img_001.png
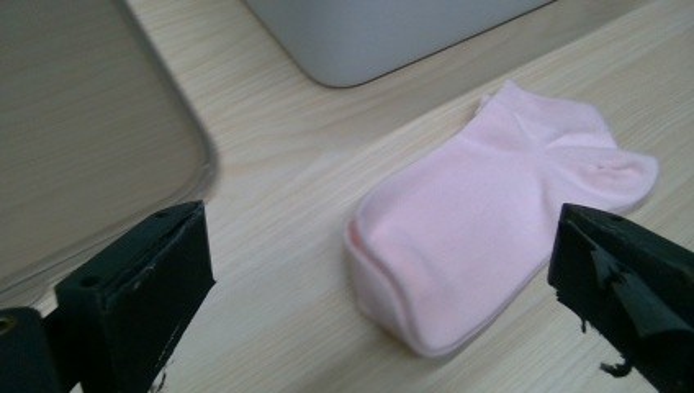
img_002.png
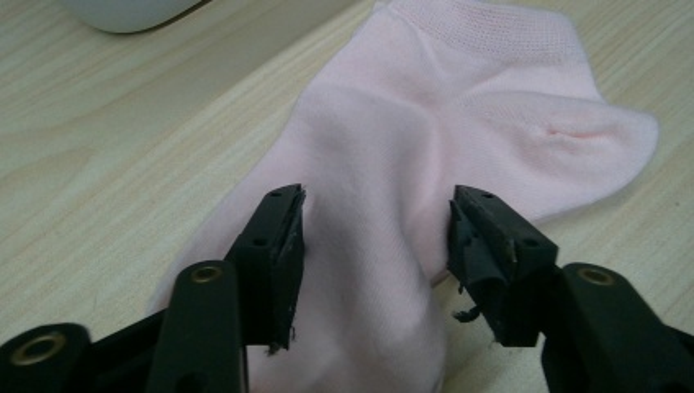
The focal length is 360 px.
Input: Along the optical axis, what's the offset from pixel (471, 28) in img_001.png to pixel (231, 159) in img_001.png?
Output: Estimated -5.1 cm.
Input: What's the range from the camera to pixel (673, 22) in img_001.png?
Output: I'd estimate 28.5 cm.
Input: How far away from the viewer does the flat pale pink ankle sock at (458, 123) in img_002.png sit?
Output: Somewhere near 11.0 cm.
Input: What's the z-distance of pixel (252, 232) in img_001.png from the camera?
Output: About 18.3 cm from the camera.
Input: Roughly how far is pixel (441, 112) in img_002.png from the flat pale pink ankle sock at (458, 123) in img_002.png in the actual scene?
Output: The distance is about 0.7 cm.
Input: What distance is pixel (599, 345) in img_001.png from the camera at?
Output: About 15.8 cm.
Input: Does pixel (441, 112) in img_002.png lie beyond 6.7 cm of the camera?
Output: Yes.
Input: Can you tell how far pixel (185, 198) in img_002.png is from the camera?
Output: It's 12.0 cm away.
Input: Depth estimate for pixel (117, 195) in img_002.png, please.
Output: Its depth is about 12.2 cm.
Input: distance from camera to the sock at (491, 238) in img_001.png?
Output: I'd estimate 18.4 cm.
